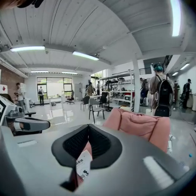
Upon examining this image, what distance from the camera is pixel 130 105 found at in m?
2.349

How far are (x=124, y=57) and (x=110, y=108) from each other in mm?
2879

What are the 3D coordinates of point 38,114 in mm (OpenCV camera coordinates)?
(-2921, 862, 1980)

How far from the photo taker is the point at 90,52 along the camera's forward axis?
85.92 inches

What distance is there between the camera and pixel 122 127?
23.27 inches

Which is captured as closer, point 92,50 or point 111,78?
point 92,50

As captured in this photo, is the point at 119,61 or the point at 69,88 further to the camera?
the point at 69,88

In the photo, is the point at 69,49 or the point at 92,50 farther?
the point at 92,50

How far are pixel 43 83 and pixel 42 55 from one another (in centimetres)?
336.2

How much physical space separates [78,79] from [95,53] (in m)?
3.474

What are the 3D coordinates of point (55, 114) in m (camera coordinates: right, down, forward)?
(-2.015, 0.806, 2.283)

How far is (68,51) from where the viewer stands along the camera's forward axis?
5.421ft

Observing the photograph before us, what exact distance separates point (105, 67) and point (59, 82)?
4335 millimetres

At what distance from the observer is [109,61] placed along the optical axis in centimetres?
317.4

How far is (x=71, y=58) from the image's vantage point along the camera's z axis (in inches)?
96.98

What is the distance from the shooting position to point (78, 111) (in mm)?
2771

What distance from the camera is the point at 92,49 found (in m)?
2.000

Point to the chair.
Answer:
(141, 124)
